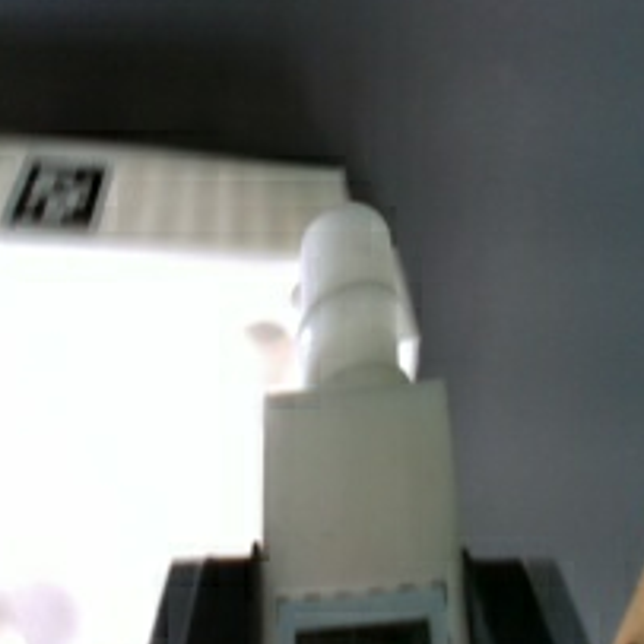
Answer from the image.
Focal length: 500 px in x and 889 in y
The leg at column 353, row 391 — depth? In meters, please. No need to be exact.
about 0.08 meters
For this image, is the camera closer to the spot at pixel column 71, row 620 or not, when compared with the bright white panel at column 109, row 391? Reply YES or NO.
NO
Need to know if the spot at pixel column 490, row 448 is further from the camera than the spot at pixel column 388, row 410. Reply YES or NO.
YES
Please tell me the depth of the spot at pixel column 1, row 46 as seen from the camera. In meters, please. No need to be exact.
about 0.14 meters
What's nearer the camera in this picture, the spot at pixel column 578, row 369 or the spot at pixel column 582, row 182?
the spot at pixel column 582, row 182
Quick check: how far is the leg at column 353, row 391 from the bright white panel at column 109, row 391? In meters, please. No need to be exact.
about 0.13 meters
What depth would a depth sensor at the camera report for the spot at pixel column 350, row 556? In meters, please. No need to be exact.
about 0.07 meters
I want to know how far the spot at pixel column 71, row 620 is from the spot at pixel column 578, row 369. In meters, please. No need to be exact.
about 0.23 meters
